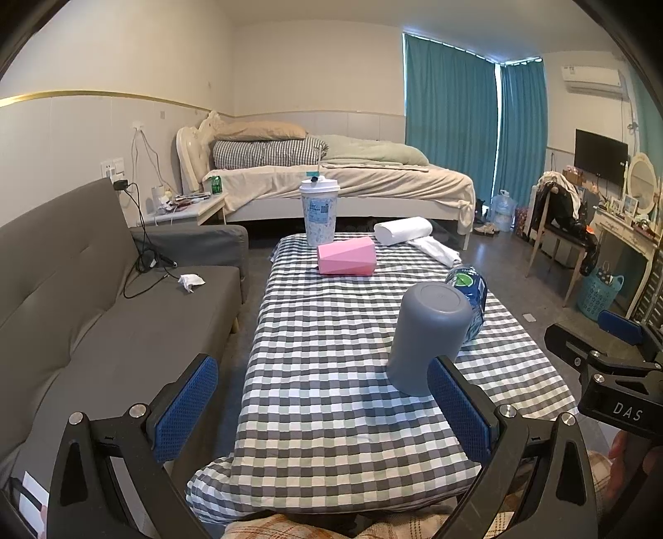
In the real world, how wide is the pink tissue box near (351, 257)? The pink tissue box near (351, 257) has a width of 0.059 metres.
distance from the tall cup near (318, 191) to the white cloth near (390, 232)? The tall cup near (318, 191) and the white cloth near (390, 232) are 0.184 metres apart.
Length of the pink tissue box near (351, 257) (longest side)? Taking its longest dimension, the pink tissue box near (351, 257) measures about 0.098 metres.
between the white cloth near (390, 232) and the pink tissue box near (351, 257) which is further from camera Seen from the camera, of the white cloth near (390, 232) and the pink tissue box near (351, 257) the further one is the white cloth.
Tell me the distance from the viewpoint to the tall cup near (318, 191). The tall cup near (318, 191) has a depth from the camera of 0.491 metres.
